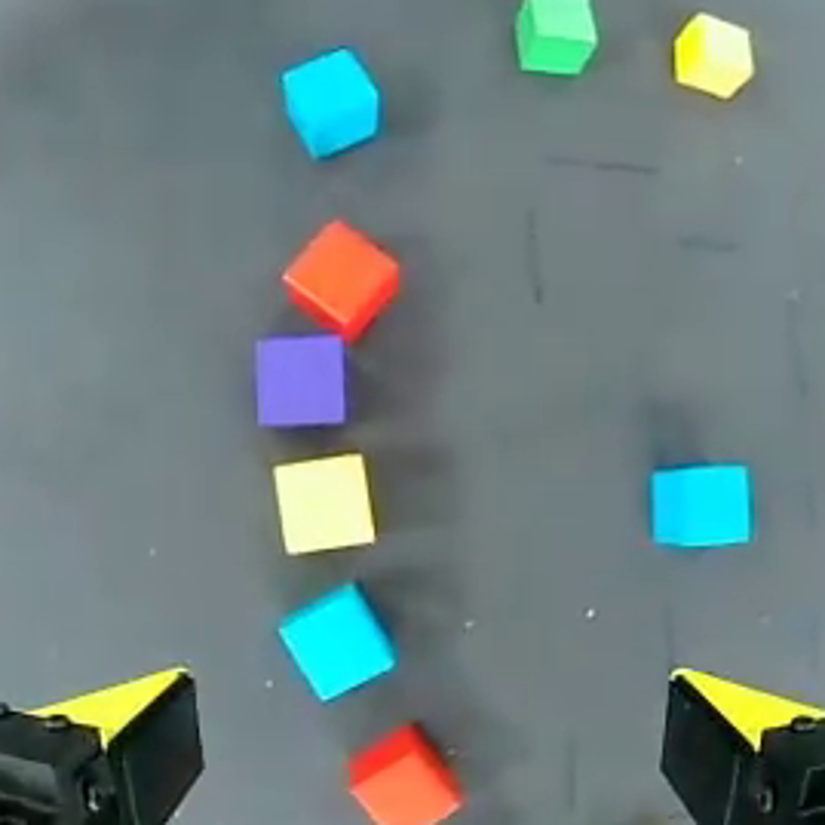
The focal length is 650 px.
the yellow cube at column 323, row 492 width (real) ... 3 cm
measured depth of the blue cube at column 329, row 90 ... 22 cm
